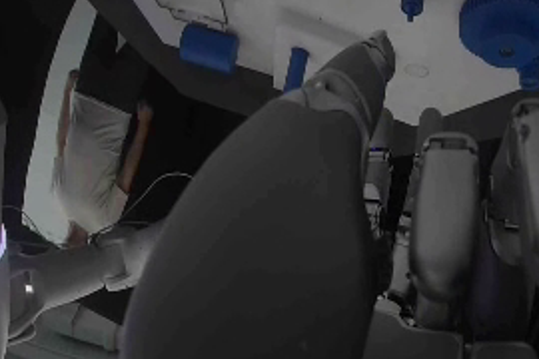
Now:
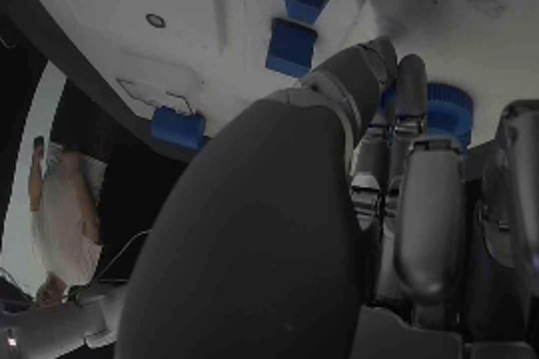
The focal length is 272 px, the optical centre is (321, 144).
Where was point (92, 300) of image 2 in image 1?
[113, 242]
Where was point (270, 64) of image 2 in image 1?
out of view
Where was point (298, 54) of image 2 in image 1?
out of view
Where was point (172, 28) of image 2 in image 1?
out of view
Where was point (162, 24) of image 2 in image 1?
out of view
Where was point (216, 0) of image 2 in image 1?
out of view
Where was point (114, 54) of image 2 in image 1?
out of view
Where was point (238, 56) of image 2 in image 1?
out of view
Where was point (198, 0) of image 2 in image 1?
out of view
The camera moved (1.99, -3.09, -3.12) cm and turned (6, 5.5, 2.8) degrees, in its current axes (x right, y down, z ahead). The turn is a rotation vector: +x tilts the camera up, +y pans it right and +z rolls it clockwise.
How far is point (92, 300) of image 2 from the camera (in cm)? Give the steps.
Same point in image 1: (113, 242)
Lens distortion: too large to triangulate
Estimated depth ≈ 42.3 cm
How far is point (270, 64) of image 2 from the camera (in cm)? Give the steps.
Same point in image 1: out of view, so can't triangulate
Estimated depth ≈ 12.9 cm
